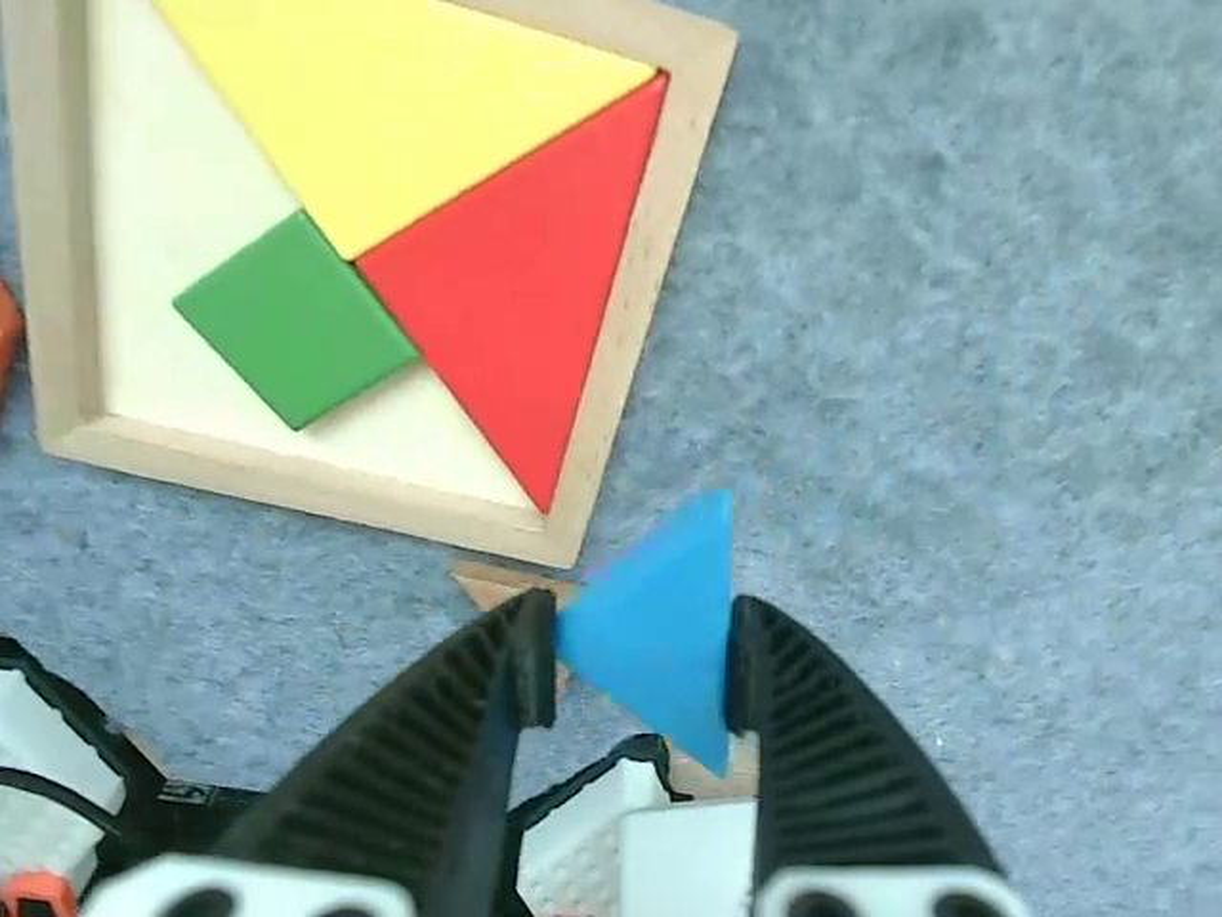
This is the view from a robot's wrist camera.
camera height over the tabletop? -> 17 centimeters
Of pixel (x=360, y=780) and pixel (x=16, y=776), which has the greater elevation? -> pixel (x=360, y=780)
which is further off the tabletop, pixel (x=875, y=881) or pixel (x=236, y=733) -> pixel (x=875, y=881)
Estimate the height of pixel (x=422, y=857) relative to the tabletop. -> 12 centimeters
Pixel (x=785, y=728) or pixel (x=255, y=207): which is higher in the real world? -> pixel (x=785, y=728)
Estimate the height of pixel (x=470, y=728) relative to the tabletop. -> 10 centimeters
